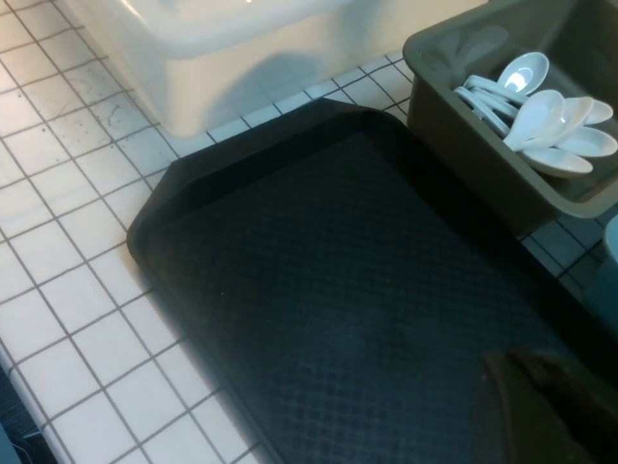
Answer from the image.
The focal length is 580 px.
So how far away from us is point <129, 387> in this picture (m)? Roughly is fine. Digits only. 0.40
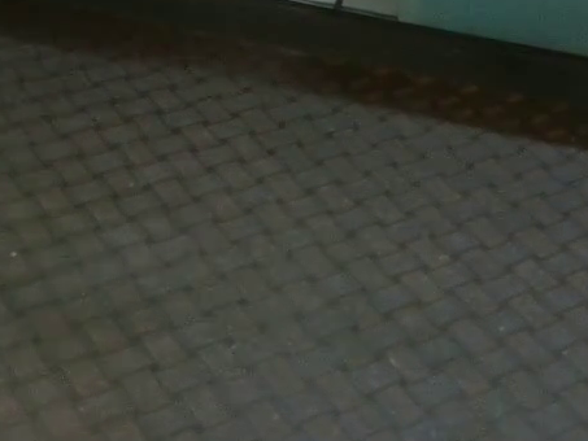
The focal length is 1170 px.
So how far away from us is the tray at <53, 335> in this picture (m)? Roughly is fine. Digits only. 0.27
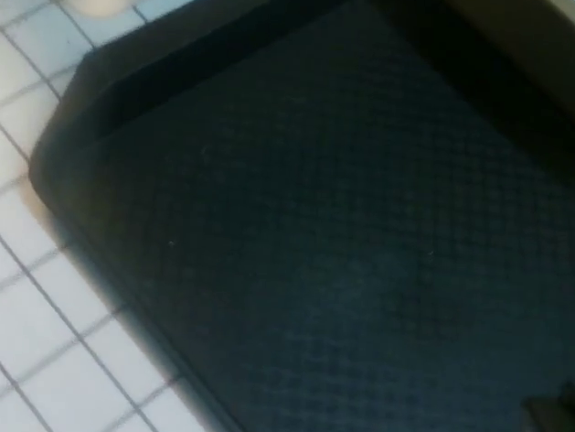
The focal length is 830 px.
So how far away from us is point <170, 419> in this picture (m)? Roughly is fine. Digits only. 0.41
